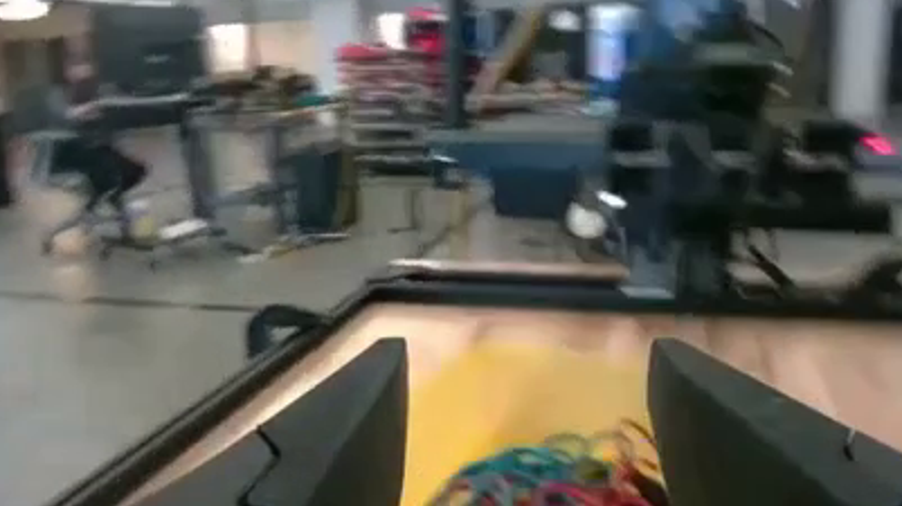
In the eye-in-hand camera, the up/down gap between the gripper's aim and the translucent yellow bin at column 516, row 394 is 200 mm down.
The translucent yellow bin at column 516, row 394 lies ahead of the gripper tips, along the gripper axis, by 317 mm.
